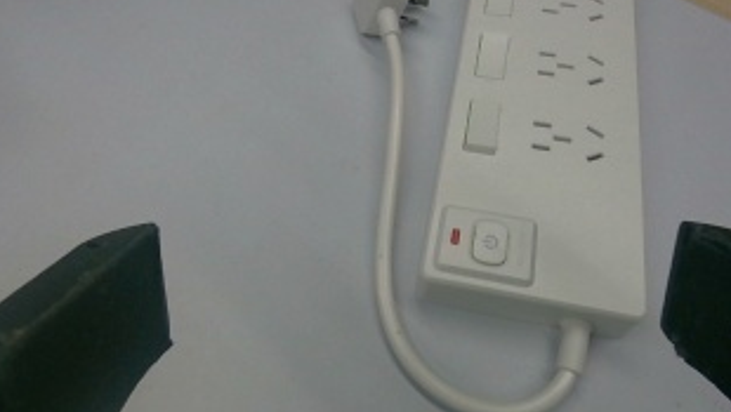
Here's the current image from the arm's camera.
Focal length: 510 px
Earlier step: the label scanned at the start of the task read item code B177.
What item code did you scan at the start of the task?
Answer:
B177
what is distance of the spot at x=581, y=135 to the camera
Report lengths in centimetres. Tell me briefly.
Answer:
I'd estimate 22.7 cm.
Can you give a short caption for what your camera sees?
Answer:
White power strip on a pale surface
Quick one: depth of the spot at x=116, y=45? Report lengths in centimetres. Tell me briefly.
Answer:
About 29.8 cm.
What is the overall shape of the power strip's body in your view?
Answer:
Long rectangle
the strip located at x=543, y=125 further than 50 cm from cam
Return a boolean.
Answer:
False
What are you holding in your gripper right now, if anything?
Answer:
Nothing
